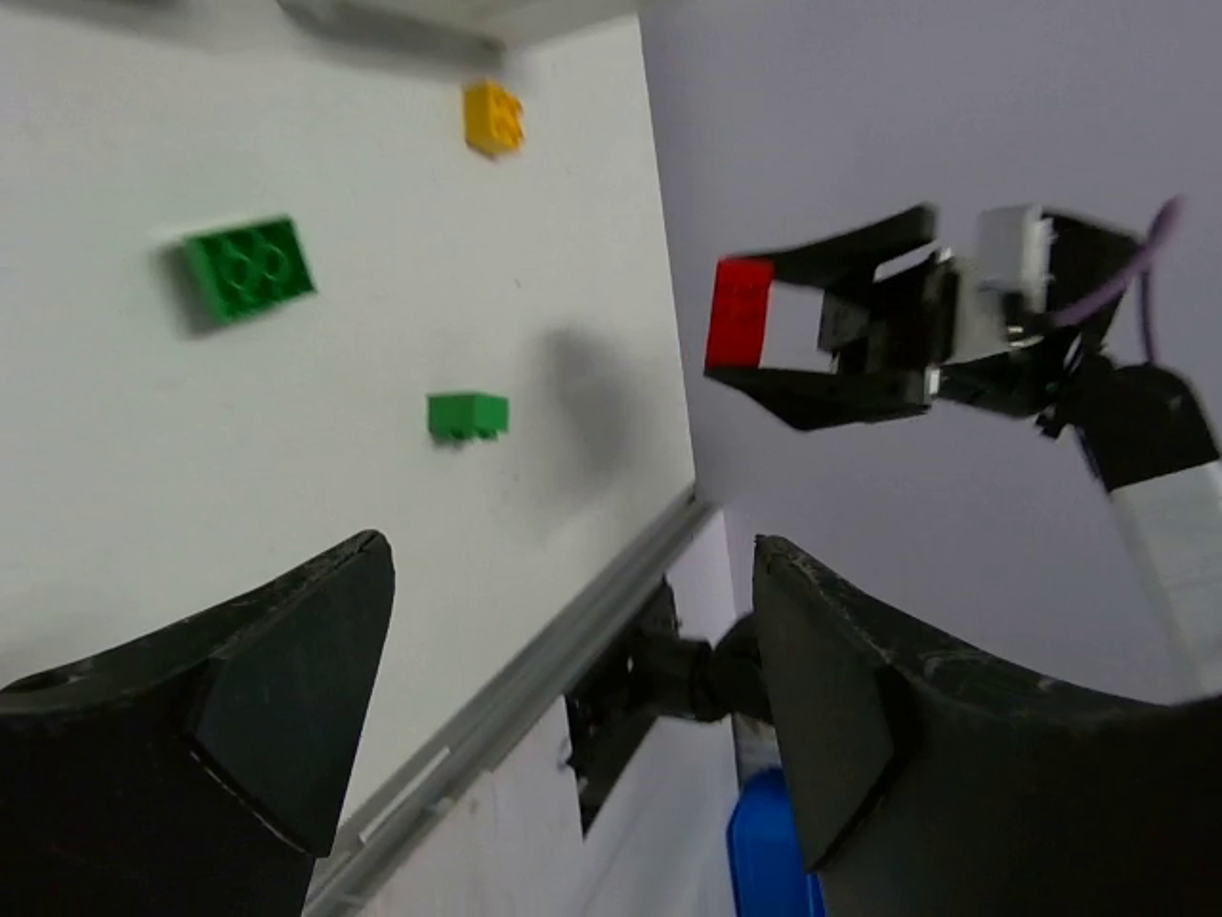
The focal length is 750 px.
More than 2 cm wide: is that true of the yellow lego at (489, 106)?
yes

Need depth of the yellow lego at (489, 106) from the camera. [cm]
42.7

